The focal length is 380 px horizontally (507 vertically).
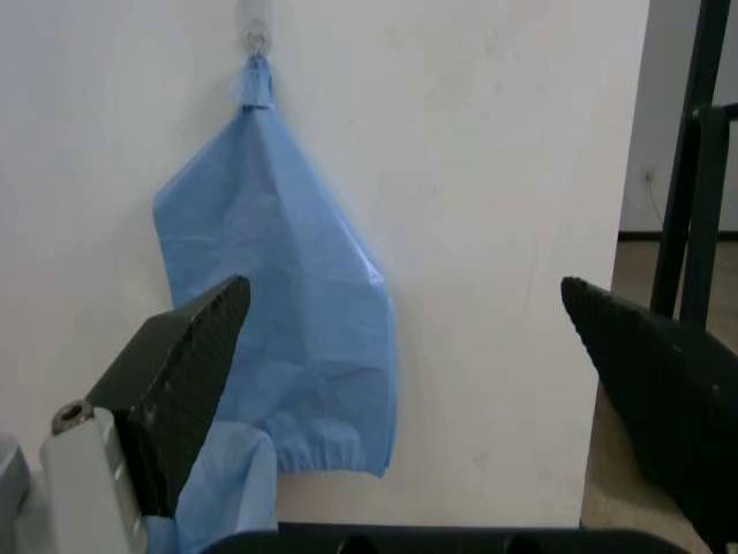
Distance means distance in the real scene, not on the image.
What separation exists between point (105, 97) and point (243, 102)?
0.213 m

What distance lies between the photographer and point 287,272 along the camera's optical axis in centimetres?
50.7

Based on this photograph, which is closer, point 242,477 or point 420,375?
point 242,477

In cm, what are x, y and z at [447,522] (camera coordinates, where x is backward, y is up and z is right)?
(-64.5, -31.3, 14.0)

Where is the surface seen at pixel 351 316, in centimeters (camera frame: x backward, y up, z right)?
(-51.9, -3.7, -2.2)

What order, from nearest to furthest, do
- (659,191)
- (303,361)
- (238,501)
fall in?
(238,501)
(303,361)
(659,191)

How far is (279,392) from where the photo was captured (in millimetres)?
541

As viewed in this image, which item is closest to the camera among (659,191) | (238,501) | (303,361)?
(238,501)

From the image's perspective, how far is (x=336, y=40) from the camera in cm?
49.7

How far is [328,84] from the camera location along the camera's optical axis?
1.668 ft

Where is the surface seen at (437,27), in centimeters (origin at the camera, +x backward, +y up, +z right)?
(-49.0, 25.0, 9.3)

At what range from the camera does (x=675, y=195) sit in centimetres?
89.6

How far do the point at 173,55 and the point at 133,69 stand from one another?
0.061m

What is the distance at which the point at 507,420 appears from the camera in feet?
1.976

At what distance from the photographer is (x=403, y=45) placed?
496mm

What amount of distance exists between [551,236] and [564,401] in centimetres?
20.5

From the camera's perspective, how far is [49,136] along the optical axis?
0.536 metres

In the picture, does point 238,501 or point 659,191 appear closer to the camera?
point 238,501

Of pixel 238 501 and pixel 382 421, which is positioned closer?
pixel 238 501

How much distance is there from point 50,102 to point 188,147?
202 millimetres

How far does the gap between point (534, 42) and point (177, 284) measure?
1.862ft

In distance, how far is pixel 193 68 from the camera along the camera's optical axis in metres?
0.511

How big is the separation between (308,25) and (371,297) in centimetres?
28.5
